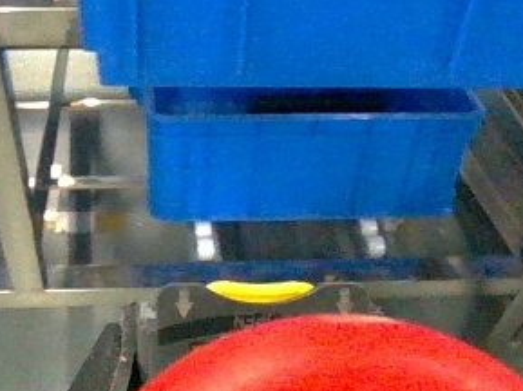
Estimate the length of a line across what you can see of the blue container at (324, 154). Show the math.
Physical span ≈ 40.5 cm
Endpoints: (149, 154), (462, 154)
Span in the image = 462 - 149 = 313 px
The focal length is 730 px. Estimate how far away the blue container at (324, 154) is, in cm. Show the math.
Distance = focal length * physical span / span in the image = 730 * 40.5 / 313 = 94.5 cm
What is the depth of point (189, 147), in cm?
92.3
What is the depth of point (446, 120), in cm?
91.6
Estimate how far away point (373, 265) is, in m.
0.953
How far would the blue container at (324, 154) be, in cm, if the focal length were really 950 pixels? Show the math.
Distance = focal length * physical span / span in the image = 950 * 40.5 / 313 = 122.9 cm
